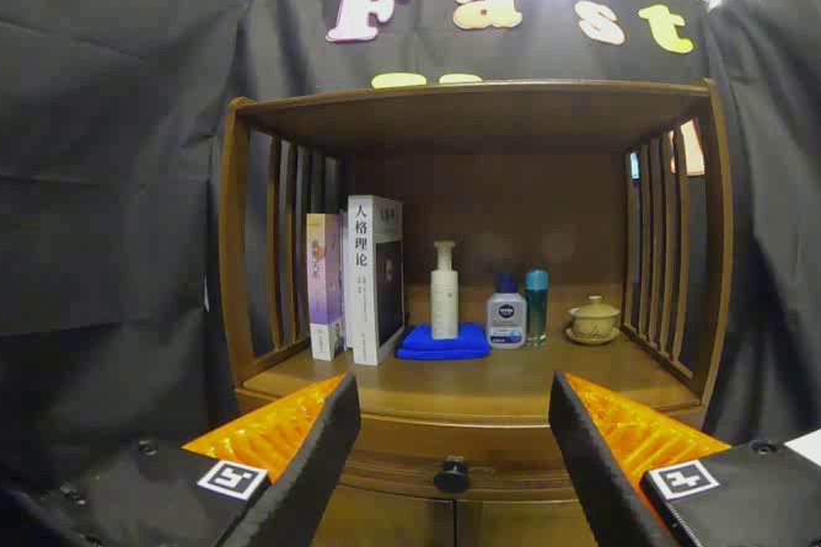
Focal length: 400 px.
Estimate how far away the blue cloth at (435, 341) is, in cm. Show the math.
Physical span ~ 12.4 cm
Opposite edges: (401, 344), (486, 339)
Span in the image = sqrt((486 - 401)**2 + (344 - 339)**2) = 85 px
Distance from the camera = focal length * physical span / span in the image = 400 * 12.4 / 85 = 58.4 cm
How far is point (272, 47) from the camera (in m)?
1.270
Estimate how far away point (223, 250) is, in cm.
41.4
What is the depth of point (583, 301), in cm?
69.2
